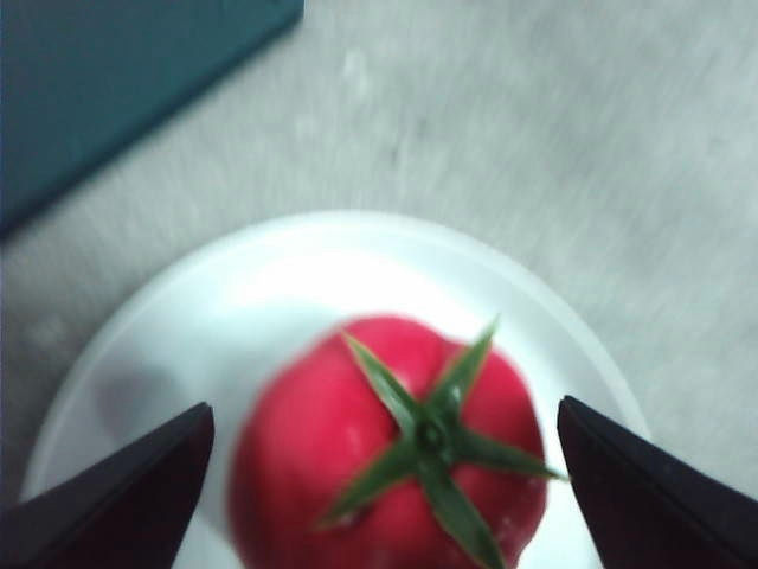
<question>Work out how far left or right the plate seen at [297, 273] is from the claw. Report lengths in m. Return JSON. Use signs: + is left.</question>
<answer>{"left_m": 0.034}</answer>
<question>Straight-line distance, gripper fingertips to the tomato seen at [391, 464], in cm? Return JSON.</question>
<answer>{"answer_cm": 1.4}</answer>
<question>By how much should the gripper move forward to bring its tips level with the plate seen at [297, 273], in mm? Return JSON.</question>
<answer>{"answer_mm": 81}</answer>
